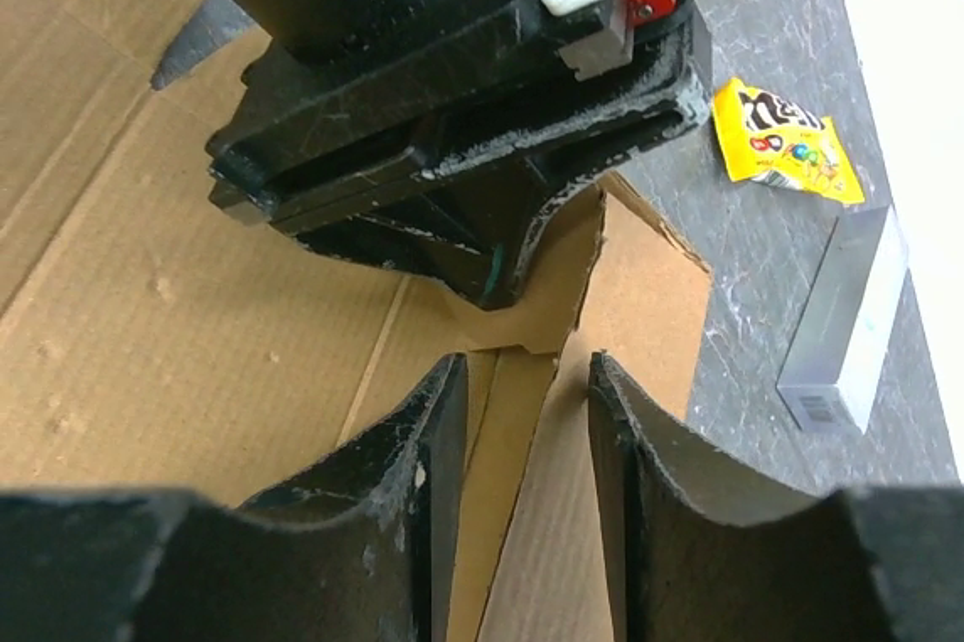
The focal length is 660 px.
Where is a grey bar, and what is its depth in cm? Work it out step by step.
Pixel: (843, 326)
Edge pixels: (807, 307), (892, 329)
Apparent span = √((892 − 807)² + (329 − 307)²) = 88 px
Physical span ≈ 5.5 cm
Distance = focal length × physical span / apparent span = 660 × 5.5 / 88 = 41.2 cm
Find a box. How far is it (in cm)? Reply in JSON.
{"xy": [169, 275], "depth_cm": 17.6}
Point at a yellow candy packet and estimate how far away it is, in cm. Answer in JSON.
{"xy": [784, 142], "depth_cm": 36.8}
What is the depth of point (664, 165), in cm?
34.0
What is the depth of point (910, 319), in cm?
56.7
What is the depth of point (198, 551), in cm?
3.9
